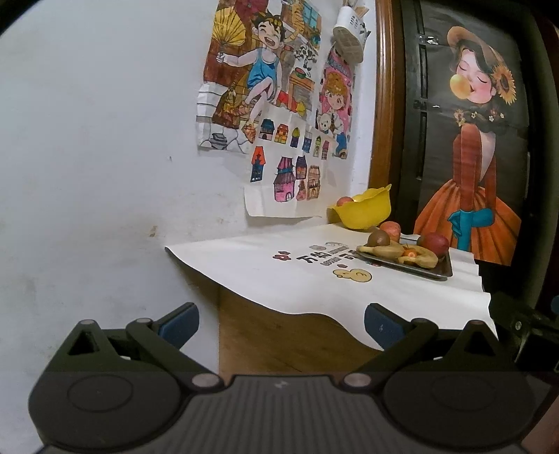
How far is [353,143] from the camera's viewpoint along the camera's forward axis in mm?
924

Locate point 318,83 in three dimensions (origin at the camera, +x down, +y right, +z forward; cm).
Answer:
(-45.9, 10.9, 64.9)

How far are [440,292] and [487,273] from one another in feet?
3.264

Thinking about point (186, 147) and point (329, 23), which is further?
point (329, 23)

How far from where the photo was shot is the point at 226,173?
48.1cm

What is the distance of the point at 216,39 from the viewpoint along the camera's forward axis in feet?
1.172

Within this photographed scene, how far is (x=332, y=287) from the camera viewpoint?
34.5 cm

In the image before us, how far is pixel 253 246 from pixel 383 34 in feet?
3.428

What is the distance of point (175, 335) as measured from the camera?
10.8cm

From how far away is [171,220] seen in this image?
1.343 ft

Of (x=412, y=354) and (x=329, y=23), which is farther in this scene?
(x=329, y=23)

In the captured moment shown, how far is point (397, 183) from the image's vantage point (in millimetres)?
1038

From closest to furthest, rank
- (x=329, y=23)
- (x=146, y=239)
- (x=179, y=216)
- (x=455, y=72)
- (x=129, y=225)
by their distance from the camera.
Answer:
(x=129, y=225) < (x=146, y=239) < (x=179, y=216) < (x=329, y=23) < (x=455, y=72)

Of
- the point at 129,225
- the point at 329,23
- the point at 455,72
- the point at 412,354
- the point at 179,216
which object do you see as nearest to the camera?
the point at 412,354

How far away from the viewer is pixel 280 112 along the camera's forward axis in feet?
1.806

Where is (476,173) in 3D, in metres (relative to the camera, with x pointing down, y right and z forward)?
(-0.317, 0.905, 0.918)

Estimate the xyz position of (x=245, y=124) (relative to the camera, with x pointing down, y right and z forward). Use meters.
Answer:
(-0.239, -0.073, 0.484)

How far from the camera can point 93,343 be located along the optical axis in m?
0.070

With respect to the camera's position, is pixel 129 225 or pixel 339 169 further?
pixel 339 169

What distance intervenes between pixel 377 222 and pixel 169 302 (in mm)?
631

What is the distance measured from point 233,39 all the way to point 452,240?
116.8 centimetres

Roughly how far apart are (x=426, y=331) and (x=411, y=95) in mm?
1265

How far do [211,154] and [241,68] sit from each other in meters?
0.192
